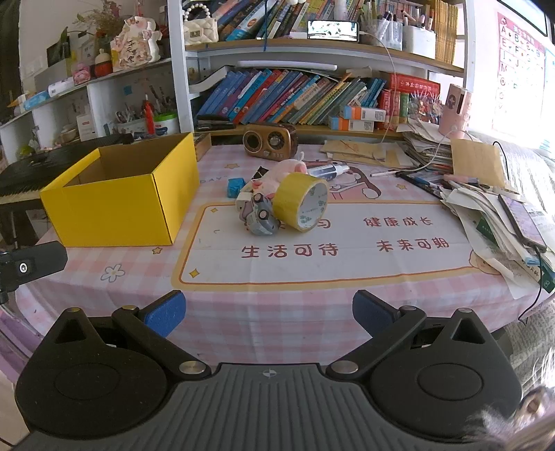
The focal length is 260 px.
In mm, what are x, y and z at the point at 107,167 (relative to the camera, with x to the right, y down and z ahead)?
(-365, -143, 498)

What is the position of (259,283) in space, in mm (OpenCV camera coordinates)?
(-10, 64, 310)

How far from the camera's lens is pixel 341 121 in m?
0.735

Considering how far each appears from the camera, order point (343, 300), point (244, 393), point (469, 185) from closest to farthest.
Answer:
point (244, 393)
point (343, 300)
point (469, 185)

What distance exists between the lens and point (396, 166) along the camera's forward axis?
60.3cm

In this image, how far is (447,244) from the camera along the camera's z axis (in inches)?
13.84

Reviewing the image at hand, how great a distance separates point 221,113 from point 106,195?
23.24 inches

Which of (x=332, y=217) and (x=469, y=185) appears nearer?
(x=332, y=217)

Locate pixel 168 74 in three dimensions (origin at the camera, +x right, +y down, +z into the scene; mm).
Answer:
(-407, -642, 870)

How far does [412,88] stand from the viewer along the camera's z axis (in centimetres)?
69.8

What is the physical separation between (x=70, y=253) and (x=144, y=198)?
0.200 m

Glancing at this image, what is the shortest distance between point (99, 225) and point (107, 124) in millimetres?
755

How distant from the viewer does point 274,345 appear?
1.067ft

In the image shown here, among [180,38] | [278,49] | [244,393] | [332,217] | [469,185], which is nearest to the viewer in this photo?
[244,393]

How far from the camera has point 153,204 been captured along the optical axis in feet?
1.073

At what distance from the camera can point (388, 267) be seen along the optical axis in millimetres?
321

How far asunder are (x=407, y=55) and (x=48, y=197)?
94.3cm

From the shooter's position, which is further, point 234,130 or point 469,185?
point 234,130

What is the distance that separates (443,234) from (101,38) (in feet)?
4.310

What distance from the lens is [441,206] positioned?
1.456 feet

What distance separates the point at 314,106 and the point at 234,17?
397 mm

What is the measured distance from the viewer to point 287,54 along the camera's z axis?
730 millimetres

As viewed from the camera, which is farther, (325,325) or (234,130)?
(234,130)
